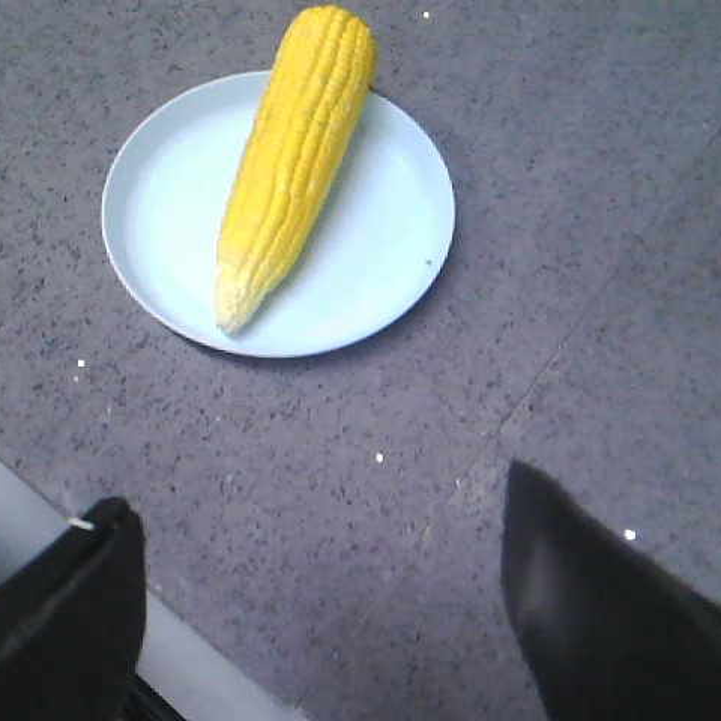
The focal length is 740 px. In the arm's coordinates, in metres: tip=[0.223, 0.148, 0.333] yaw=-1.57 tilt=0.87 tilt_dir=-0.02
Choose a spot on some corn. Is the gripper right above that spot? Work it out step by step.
Corn: at (310, 108)
Where the gripper would land: (323, 679)
Error right in the picture: about -0.003 m
Error up in the picture: about 0.252 m
Picture right, in the arm's axes = (cos(yaw), sin(yaw)) = (cos(-1.57), sin(-1.57)) = (0.001, -1.000)
Picture up, in the arm's axes = (-sin(yaw), cos(yaw)) = (1.000, 0.001)
Move = error right * picture right + error up * picture up = -0.003 * (0.001, -1.000) + 0.252 * (1.000, 0.001) = (0.252, 0.003) m
Target = tip + move = (0.223, 0.148) + (0.252, 0.003) = (0.475, 0.151) m
Length of the move = sqrt(0.252^2 + 0.003^2) = 0.252 m
Lined up (within 0.02 m)? 0.252 >= 0.02, so no
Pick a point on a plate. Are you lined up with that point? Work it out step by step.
Plate: at (376, 248)
Where the gripper would land: (323, 679)
Error right in the picture: about 0.031 m
Error up in the picture: about 0.209 m
Picture right, in the arm's axes = (cos(yaw), sin(yaw)) = (cos(-1.57), sin(-1.57)) = (0.001, -1.000)
Picture up, in the arm's axes = (-sin(yaw), cos(yaw)) = (1.000, 0.001)
Move = error right * picture right + error up * picture up = 0.031 * (0.001, -1.000) + 0.209 * (1.000, 0.001) = (0.209, -0.031) m
Target = tip + move = (0.223, 0.148) + (0.209, -0.031) = (0.432, 0.117) m
Length of the move = sqrt(0.209^2 + (-0.031)^2) = 0.211 m
Lined up (within 0.02 m)? 0.211 >= 0.02, so no
